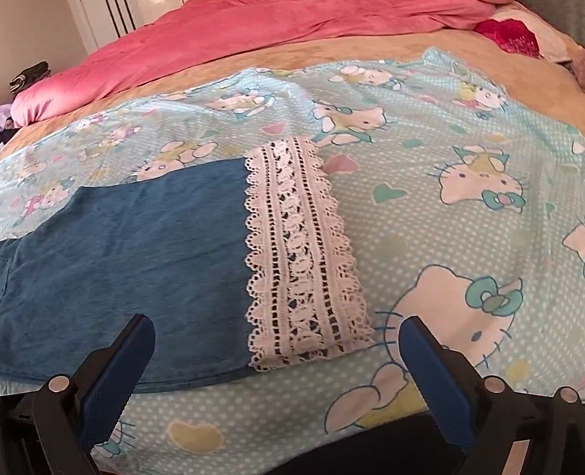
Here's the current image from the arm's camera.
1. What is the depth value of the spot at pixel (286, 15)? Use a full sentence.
Along the camera's viewing axis, the spot at pixel (286, 15) is 67.8 cm out.
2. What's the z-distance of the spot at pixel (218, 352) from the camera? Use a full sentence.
From where the picture was taken, the spot at pixel (218, 352) is about 17.1 cm away.
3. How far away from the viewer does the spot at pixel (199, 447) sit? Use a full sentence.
The camera is separated from the spot at pixel (199, 447) by 15.4 cm.
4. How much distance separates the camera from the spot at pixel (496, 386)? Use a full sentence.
The distance from the camera to the spot at pixel (496, 386) is 6.4 cm.
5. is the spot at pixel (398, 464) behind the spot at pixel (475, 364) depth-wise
No
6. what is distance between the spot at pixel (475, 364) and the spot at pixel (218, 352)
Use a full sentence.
The spot at pixel (218, 352) lies at a distance from the spot at pixel (475, 364) of about 14.9 cm.
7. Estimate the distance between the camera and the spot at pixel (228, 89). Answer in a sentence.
The camera's distance to the spot at pixel (228, 89) comes out to 49.9 cm.
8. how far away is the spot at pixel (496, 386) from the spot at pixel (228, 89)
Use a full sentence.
The real-world distance between the spot at pixel (228, 89) and the spot at pixel (496, 386) is approximately 55.8 cm.
